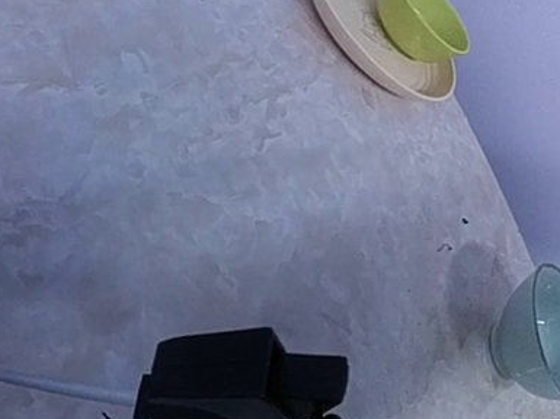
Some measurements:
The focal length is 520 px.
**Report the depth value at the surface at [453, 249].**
Approximately 426mm.

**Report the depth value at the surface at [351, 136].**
Approximately 396mm.

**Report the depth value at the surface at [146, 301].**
Approximately 239mm.

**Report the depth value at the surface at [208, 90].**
Approximately 319mm.

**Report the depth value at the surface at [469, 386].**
Approximately 371mm.

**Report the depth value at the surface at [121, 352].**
Approximately 222mm.

